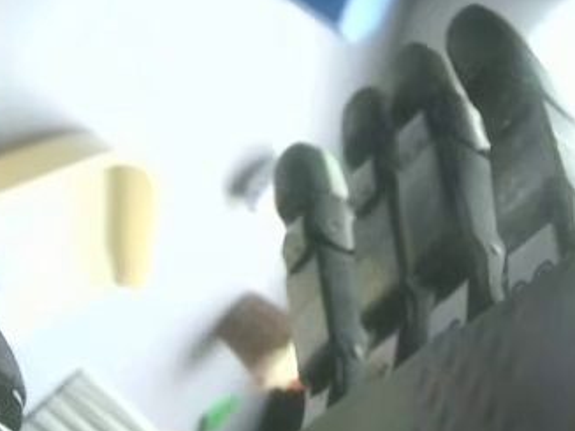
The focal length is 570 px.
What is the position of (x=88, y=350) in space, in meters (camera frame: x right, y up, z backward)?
(-0.094, -0.065, -0.286)

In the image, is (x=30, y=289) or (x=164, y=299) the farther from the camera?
(x=164, y=299)

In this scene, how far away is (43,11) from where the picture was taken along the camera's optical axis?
0.169m

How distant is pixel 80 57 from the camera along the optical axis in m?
0.187

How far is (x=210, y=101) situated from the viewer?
0.246 meters

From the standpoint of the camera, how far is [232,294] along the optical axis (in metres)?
0.372

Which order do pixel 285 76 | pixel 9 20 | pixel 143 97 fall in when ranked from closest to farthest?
1. pixel 9 20
2. pixel 143 97
3. pixel 285 76

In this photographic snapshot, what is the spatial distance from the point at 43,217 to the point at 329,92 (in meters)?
0.161

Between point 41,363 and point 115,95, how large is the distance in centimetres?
12.7

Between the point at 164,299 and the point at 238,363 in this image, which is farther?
the point at 238,363

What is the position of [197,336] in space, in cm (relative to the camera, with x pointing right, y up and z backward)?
(-5.7, -7.8, -37.3)

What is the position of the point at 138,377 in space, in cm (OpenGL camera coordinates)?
(-8.6, -9.5, -34.4)

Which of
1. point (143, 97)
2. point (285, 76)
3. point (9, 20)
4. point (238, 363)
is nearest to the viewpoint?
point (9, 20)

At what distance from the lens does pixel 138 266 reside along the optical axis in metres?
0.252

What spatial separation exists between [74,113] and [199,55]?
0.053 meters

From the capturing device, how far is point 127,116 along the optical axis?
216 mm

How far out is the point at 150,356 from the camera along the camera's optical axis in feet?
1.110

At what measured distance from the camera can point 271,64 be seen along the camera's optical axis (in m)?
0.262

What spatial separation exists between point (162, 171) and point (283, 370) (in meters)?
0.176

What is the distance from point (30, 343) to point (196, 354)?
15.2 centimetres

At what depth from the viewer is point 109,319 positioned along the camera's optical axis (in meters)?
0.284

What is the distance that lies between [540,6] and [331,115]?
0.124 metres
